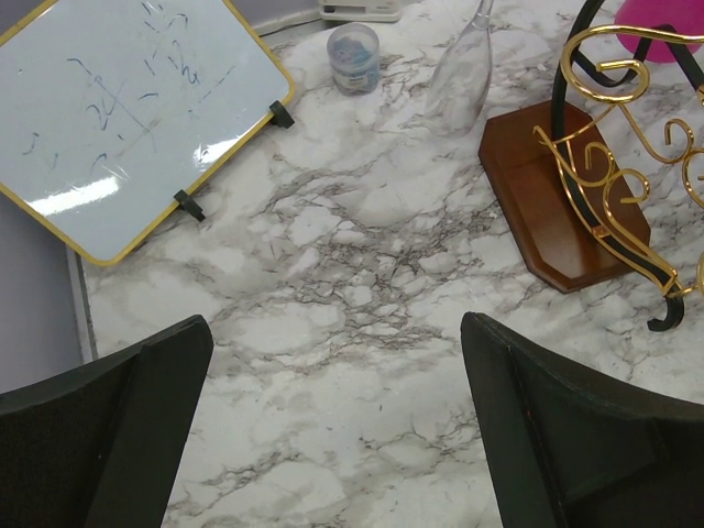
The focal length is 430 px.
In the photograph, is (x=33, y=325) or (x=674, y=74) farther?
(x=674, y=74)

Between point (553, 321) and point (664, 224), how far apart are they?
169mm

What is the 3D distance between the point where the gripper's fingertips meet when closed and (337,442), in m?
0.319

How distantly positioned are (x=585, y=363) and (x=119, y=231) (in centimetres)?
50.4

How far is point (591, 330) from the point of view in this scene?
44.3cm

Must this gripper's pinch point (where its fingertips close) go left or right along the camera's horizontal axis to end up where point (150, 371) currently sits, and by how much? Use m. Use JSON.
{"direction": "left", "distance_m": 0.043}

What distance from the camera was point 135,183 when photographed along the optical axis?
452mm

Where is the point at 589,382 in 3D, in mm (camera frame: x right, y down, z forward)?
(46, 22, 85)

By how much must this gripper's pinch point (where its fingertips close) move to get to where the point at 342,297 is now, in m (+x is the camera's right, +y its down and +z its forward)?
(-0.007, 0.011, 0.315)

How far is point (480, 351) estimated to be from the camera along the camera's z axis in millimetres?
131

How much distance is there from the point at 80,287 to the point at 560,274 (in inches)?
20.80

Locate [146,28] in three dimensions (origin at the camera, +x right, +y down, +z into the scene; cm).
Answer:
(-21.3, -24.6, 43.4)

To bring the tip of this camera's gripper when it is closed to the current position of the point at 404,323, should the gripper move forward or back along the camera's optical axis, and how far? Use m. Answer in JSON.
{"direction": "forward", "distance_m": 0.305}

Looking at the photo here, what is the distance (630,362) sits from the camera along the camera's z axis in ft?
1.423

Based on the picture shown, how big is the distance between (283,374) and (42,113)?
34.9 cm

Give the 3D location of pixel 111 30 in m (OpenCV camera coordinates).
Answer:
(-0.243, -0.238, 0.424)

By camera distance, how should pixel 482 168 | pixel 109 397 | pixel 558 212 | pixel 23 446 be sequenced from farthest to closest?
pixel 482 168
pixel 558 212
pixel 109 397
pixel 23 446

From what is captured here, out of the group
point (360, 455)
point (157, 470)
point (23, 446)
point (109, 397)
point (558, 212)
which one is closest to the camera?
point (23, 446)

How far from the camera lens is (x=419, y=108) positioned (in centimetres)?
51.6

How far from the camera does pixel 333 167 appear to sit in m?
0.502

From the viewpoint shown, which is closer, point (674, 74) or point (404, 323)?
point (404, 323)

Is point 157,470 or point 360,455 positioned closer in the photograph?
point 157,470

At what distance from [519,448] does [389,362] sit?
1.145ft

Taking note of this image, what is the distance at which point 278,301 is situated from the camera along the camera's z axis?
46.6cm

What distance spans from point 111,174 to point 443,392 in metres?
0.409

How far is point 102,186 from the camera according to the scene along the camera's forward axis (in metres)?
0.442

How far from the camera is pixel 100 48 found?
0.423 meters
